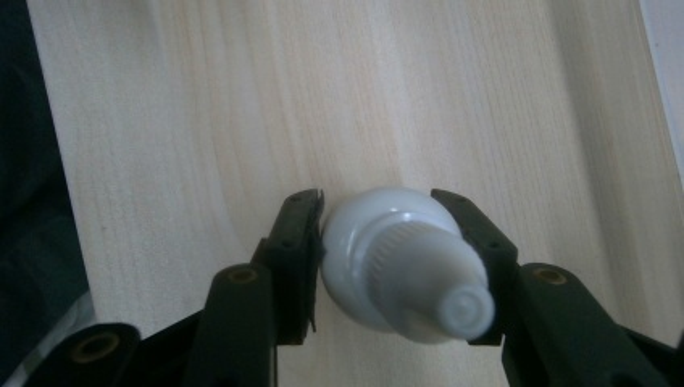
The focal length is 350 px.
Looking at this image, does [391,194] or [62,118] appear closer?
[391,194]

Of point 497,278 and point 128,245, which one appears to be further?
point 128,245

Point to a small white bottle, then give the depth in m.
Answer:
(399, 262), 0.071 m

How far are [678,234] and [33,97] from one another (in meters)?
0.271

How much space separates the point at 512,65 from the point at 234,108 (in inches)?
3.97

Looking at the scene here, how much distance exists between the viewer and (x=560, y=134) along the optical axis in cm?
13.0

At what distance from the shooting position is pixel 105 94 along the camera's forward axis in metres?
0.115

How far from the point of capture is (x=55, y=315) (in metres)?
0.168

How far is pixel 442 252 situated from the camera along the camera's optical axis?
68mm

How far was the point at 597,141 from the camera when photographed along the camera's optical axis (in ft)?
0.430

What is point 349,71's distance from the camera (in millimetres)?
122

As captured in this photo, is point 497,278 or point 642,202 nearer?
point 497,278

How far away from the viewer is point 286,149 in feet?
0.397

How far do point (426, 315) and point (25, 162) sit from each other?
17.8 centimetres

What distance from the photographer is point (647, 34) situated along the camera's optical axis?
0.132 metres

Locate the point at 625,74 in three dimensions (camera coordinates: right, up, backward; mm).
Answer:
(108, 45, -131)

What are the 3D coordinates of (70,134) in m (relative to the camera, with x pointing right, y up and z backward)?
(-0.089, 0.020, -0.114)

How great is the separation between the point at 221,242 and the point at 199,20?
0.248 feet
